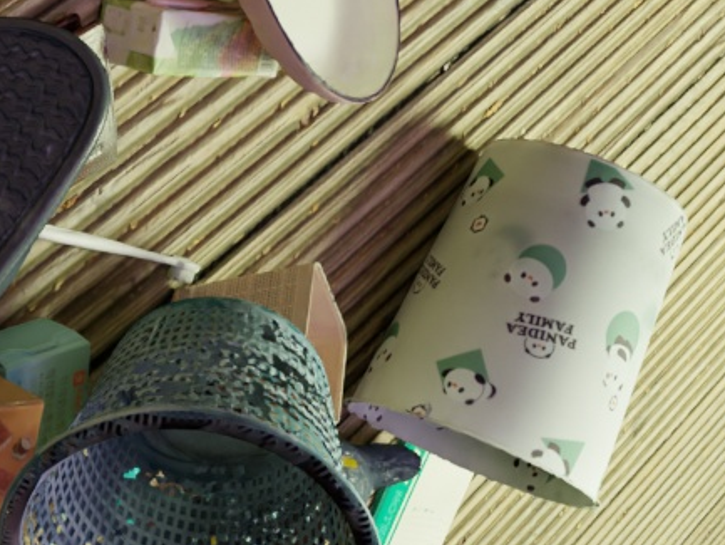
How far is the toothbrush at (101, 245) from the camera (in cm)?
103.1
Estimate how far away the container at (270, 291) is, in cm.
109.3
